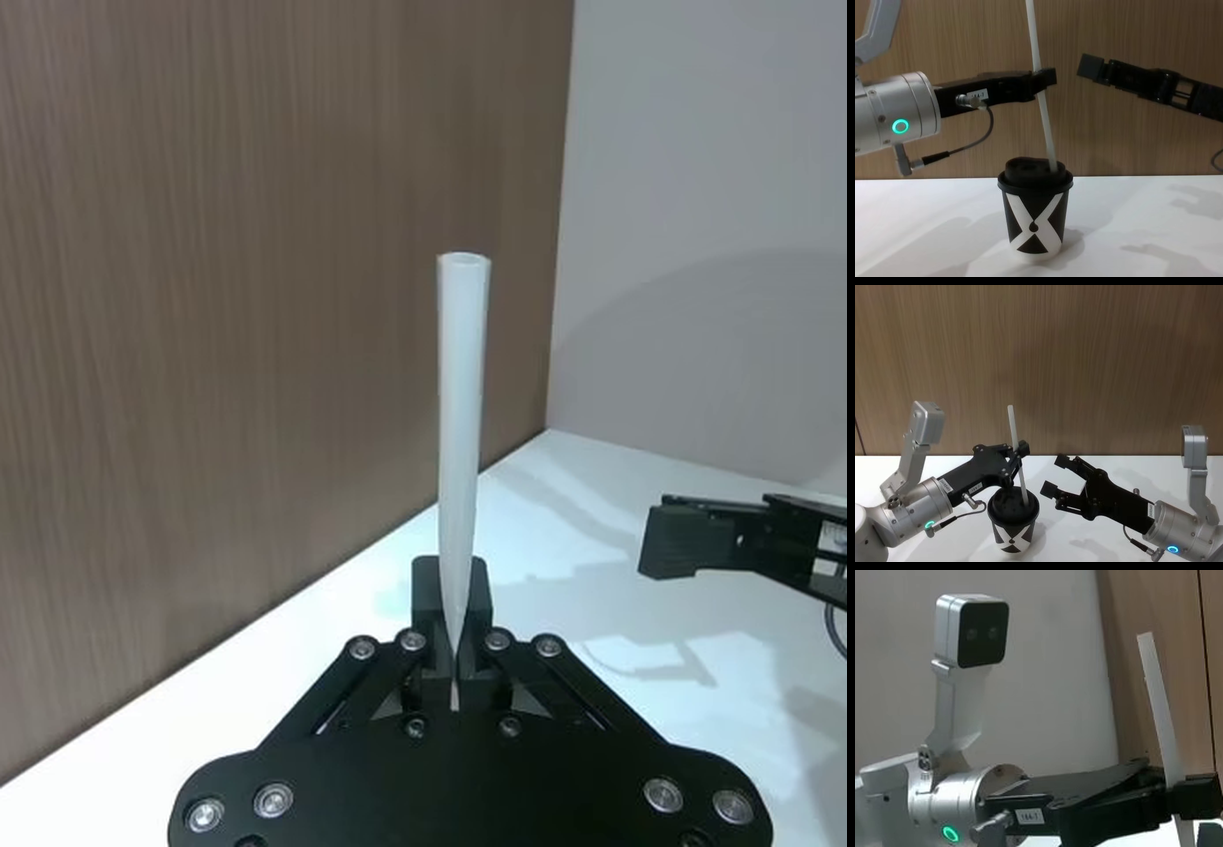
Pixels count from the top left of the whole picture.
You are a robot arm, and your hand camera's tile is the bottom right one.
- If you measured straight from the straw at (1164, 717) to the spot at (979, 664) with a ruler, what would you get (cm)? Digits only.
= 13.3
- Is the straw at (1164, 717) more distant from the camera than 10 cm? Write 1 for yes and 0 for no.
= 1
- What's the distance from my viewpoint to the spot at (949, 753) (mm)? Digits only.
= 335
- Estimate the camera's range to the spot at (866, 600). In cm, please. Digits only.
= 86.6
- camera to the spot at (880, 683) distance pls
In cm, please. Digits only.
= 89.5
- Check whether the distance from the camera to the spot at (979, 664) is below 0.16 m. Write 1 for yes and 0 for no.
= 0
